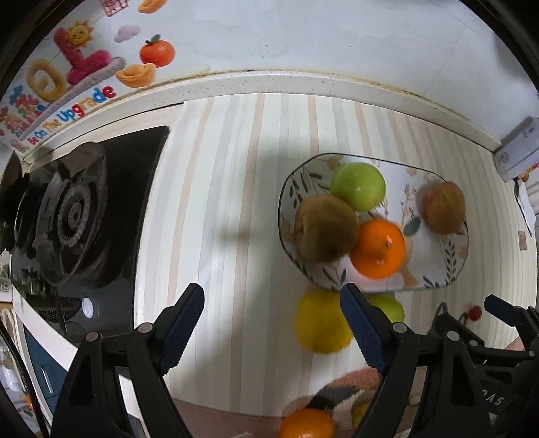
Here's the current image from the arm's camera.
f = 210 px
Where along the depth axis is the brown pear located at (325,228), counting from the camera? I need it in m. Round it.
0.16

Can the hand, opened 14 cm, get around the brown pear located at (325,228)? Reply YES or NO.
YES

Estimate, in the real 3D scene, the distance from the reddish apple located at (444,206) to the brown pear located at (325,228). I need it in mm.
159

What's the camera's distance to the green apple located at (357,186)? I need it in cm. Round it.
19

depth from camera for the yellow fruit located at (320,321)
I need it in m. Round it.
0.16

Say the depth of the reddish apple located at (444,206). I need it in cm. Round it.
18

